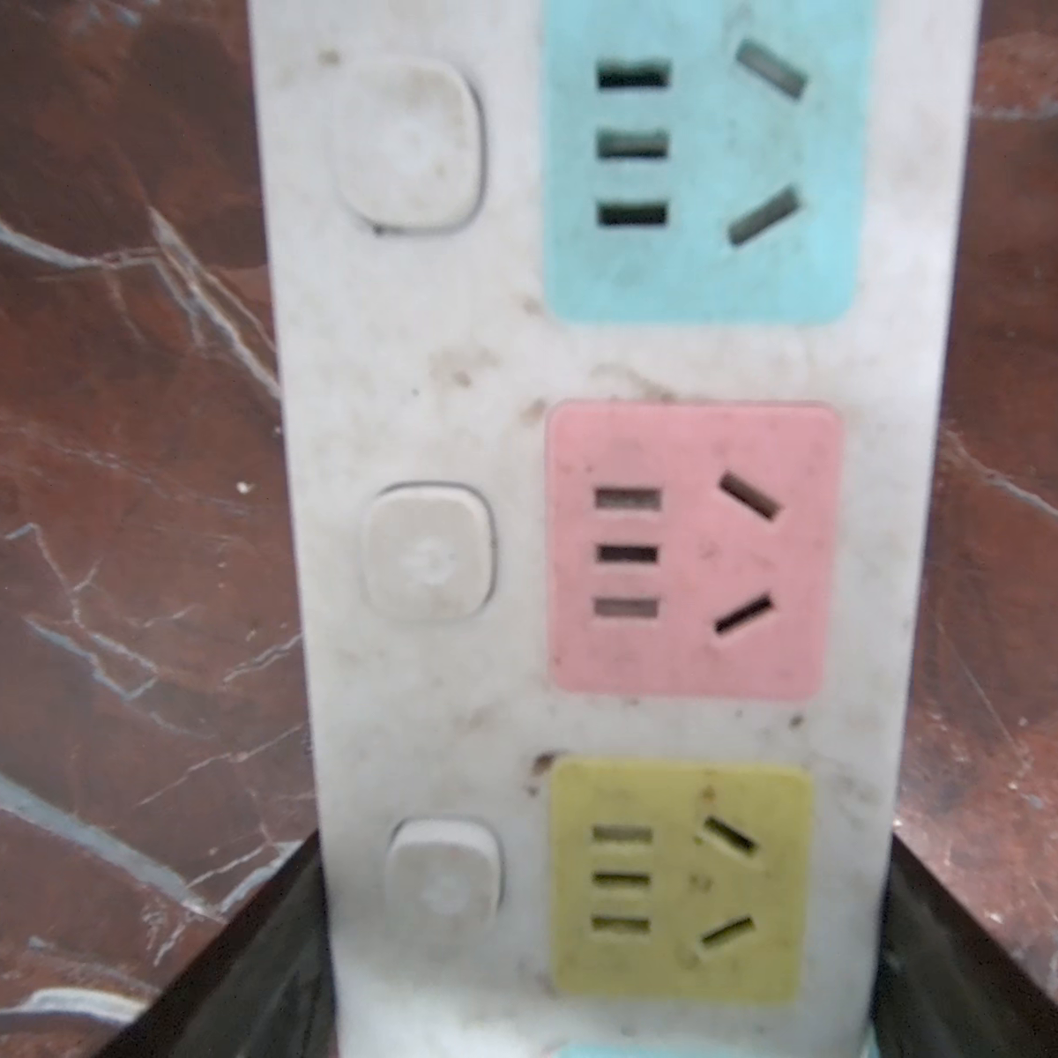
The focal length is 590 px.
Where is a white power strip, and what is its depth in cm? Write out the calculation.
Position in the image: (614, 214)
Endpoints: (295, 529), (924, 529)
Size in the image = 924 − 295 = 629 px
Real size ≈ 7.7 cm
Distance from the camera = focal length × real size / size in the image = 590 × 7.7 / 629 = 7.2 cm
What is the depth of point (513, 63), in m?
0.06
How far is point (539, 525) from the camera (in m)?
0.07
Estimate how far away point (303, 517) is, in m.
0.07
